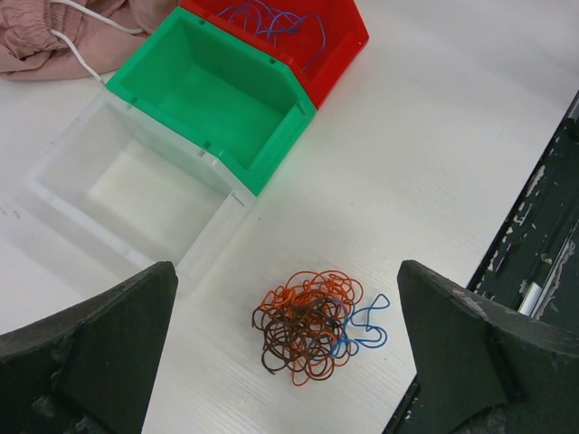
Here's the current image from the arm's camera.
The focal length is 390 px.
[request] What is the true 3D distance from the spot at [265, 265] to the spot at [370, 36]? Answer in a sentence.
[reply] The actual distance between the spot at [265, 265] and the spot at [370, 36] is close to 323 mm.
[request] Which of these is closer to the viewer: the spot at [111, 255] or the spot at [370, 36]? Answer in a sentence.
[reply] Looking at the spot at [111, 255] and the spot at [370, 36], the camera sits closer to the spot at [111, 255].
[request] What distance is the spot at [320, 53] from the camera at? Answer in a sentence.
[reply] Along the camera's viewing axis, the spot at [320, 53] is 461 mm out.
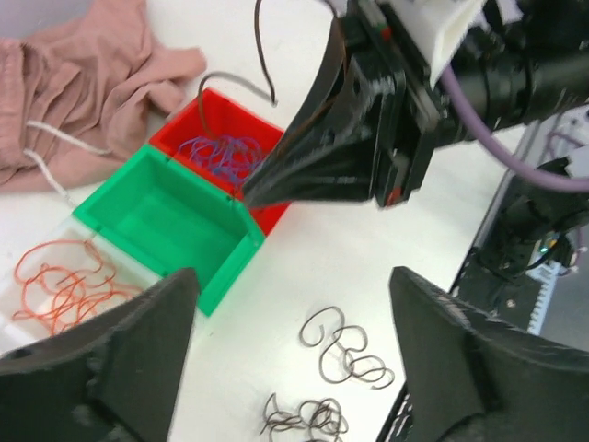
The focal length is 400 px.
[request] What is the true 3D distance from the green bin at [168, 216] to the red bin at [224, 103]? Answer in a sentence.
[reply] The actual distance between the green bin at [168, 216] and the red bin at [224, 103] is close to 167 mm.
[request] What distance is the green bin at [168, 216] from the camera at? Answer in a sentence.
[reply] Along the camera's viewing axis, the green bin at [168, 216] is 522 mm out.
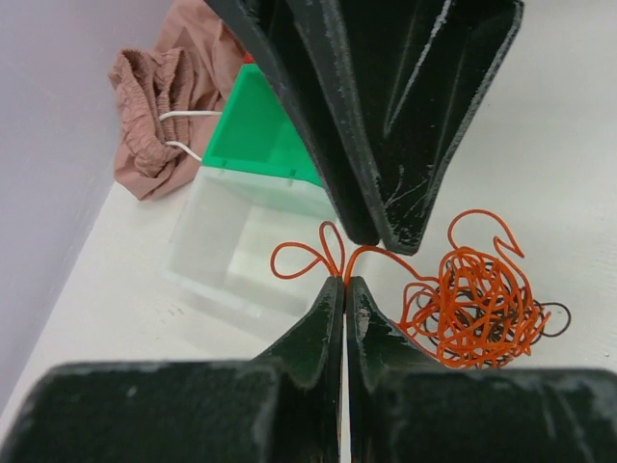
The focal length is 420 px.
[request] What is the true 3D distance from the spot at [225, 95] to the green bin at [259, 125]? Answer in a sentence.
[reply] The actual distance between the spot at [225, 95] and the green bin at [259, 125] is close to 76 mm.
[request] What distance is the green bin at [259, 125] from the camera at? Answer in a sentence.
[reply] Along the camera's viewing axis, the green bin at [259, 125] is 478 mm out.
